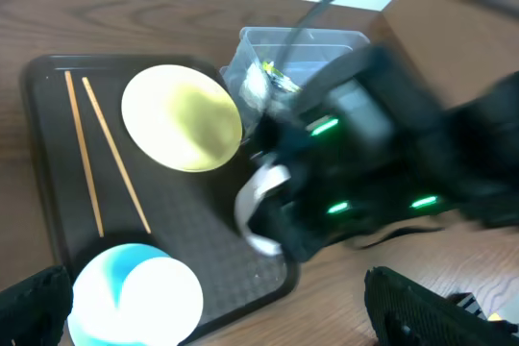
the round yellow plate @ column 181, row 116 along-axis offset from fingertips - 15.7 inches
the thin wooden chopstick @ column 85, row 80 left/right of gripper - left
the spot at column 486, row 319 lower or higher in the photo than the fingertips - lower
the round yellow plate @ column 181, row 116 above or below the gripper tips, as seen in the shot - above
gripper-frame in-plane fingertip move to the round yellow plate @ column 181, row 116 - left: 2.2 inches / down: 2.4 inches
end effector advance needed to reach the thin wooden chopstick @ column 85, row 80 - 15.1 inches
